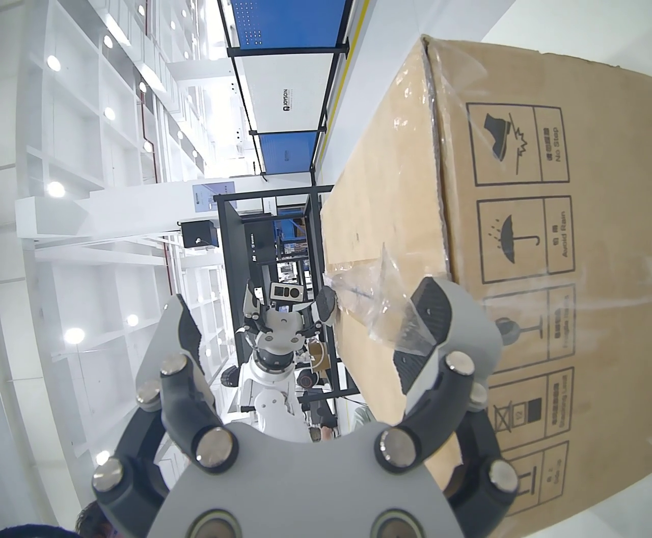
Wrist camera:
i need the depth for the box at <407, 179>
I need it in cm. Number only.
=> 11.5
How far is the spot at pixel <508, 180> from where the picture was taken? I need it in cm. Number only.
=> 9.2
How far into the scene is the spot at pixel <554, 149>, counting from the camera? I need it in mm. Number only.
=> 95
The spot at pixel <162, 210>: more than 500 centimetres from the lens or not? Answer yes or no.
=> no
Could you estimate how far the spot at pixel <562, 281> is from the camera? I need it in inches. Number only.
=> 3.9
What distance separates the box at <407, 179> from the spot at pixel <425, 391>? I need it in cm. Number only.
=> 9.0
